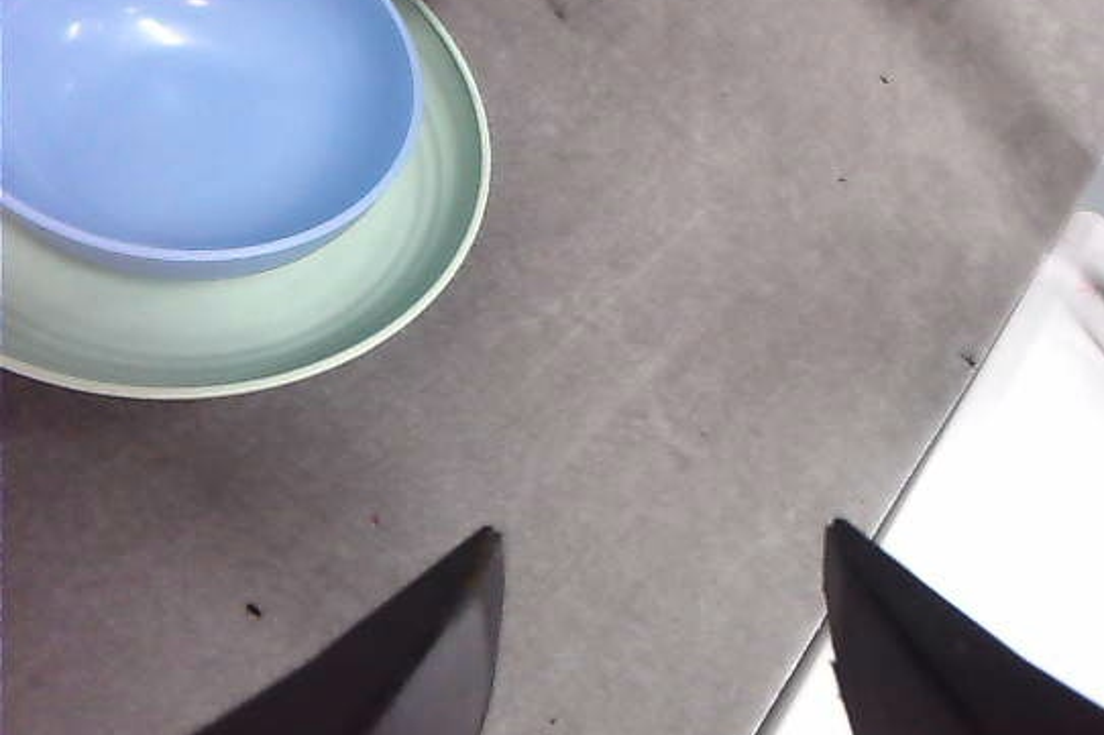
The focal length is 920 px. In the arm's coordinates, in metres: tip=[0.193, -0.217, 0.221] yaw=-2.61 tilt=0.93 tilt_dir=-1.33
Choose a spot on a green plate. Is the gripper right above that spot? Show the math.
Green plate: at (84, 326)
Spot straight below the gripper: (444, 727)
Error right in the picture: about -0.120 m
Error up in the picture: about 0.100 m
Picture right, in the arm's axes = (cos(yaw), sin(yaw)) = (cos(-2.61), sin(-2.61)) = (-0.862, -0.507)
Picture up, in the arm's axes = (-sin(yaw), cos(yaw)) = (0.507, -0.862)
Move = error right * picture right + error up * picture up = -0.120 * (-0.862, -0.507) + 0.100 * (0.507, -0.862) = (0.154, -0.025) m
Target = tip + move = (0.193, -0.217) + (0.154, -0.025) = (0.347, -0.242) m
Length of the move = sqrt(0.154^2 + (-0.025)^2) = 0.156 m
Lined up (within 0.02 m)? 0.156 >= 0.02, so no
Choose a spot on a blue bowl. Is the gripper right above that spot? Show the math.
Blue bowl: at (210, 78)
Spot straight below the gripper: (444, 727)
Error right in the picture: about -0.107 m
Error up in the picture: about 0.197 m
Picture right, in the arm's axes = (cos(yaw), sin(yaw)) = (cos(-2.61), sin(-2.61)) = (-0.862, -0.507)
Picture up, in the arm's axes = (-sin(yaw), cos(yaw)) = (0.507, -0.862)
Move = error right * picture right + error up * picture up = -0.107 * (-0.862, -0.507) + 0.197 * (0.507, -0.862) = (0.192, -0.116) m
Target = tip + move = (0.193, -0.217) + (0.192, -0.116) = (0.385, -0.333) m
Length of the move = sqrt(0.192^2 + (-0.116)^2) = 0.224 m
Lined up (within 0.02 m)? 0.224 >= 0.02, so no
